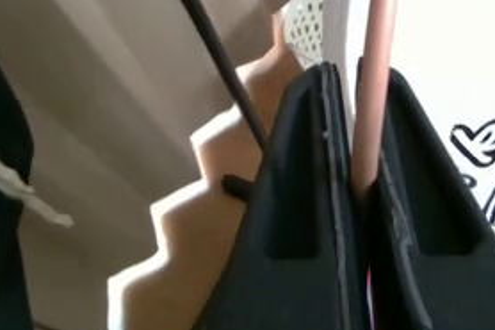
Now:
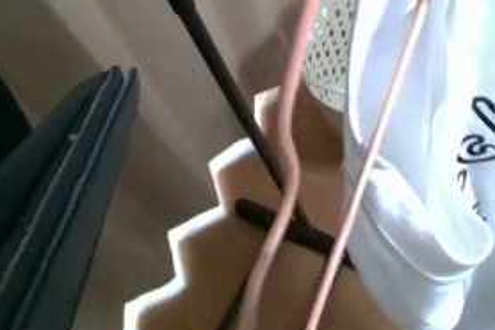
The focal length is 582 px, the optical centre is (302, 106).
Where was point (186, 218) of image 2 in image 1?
[168, 192]
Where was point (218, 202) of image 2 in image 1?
[201, 176]
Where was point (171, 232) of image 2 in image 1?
[154, 206]
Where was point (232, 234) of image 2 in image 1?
[217, 209]
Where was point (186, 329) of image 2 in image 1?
[173, 304]
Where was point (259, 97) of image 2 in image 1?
[243, 68]
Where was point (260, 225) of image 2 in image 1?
[244, 200]
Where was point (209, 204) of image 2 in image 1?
[192, 177]
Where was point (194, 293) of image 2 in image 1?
[180, 268]
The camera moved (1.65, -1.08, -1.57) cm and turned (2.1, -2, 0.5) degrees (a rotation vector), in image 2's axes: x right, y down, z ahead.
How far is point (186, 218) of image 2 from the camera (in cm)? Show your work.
Match in image 1: (168, 192)
Lens distortion: small
Corrected for the turn = (168, 192) rotated by (-2.1, 2, -0.5) degrees = (189, 214)
Shift in y = 214 - 218 = -4 px, too small to triangulate
Estimated depth ≈ 126.2 cm
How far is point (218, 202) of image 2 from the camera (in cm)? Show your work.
Match in image 1: (201, 176)
Lens distortion: small
Corrected for the turn = (201, 176) rotated by (-2.1, 2, -0.5) degrees = (222, 198)
Shift in x = 222 - 218 = 4 px, too small to triangulate
Estimated depth ≈ 136.3 cm
